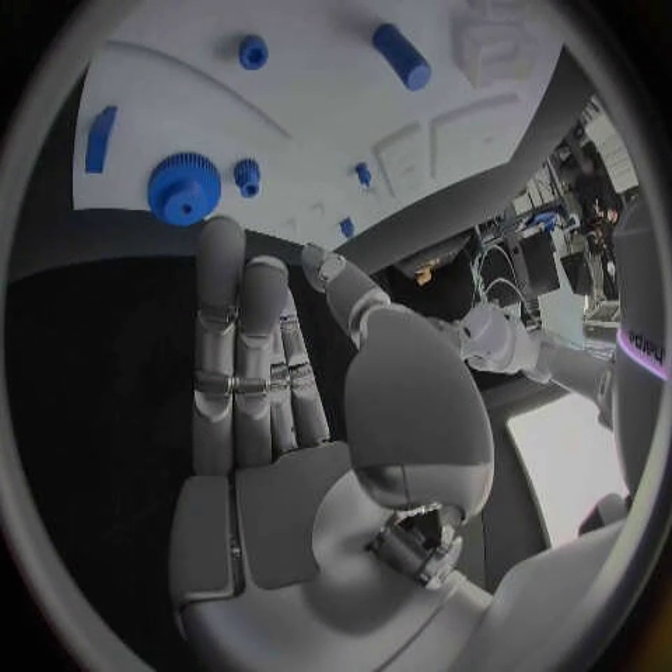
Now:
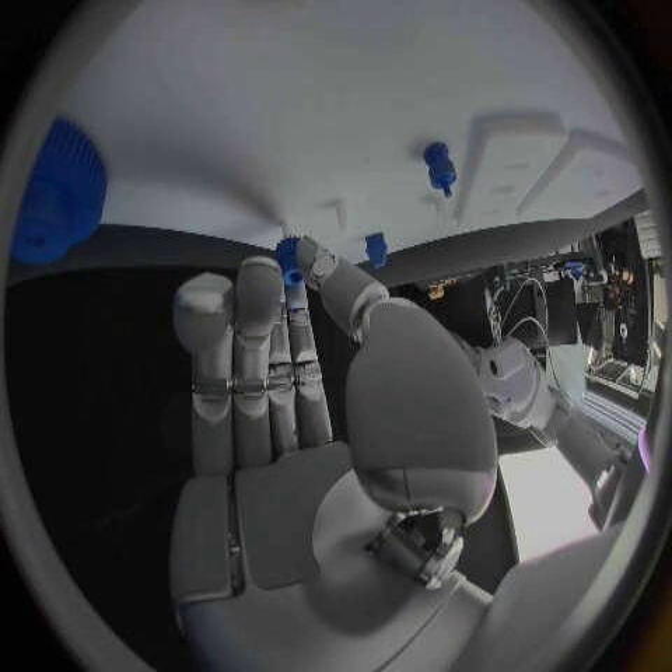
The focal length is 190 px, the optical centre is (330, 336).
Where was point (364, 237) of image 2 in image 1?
[338, 223]
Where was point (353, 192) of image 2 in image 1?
[326, 196]
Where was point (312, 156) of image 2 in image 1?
[305, 183]
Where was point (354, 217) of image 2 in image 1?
[329, 210]
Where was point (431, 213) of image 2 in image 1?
[372, 199]
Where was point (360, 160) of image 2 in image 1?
[326, 180]
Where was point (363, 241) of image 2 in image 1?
[338, 226]
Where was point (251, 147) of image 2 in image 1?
[280, 182]
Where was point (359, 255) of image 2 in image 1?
[336, 239]
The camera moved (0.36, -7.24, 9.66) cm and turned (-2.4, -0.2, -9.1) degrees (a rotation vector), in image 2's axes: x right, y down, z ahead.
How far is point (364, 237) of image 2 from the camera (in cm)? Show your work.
Match in image 1: (338, 223)
Lens distortion: too large to triangulate
Depth by eye ~ 17.7 cm
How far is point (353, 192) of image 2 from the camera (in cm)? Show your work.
Match in image 1: (326, 196)
Lens distortion: too large to triangulate
Depth by eye ~ 10.5 cm
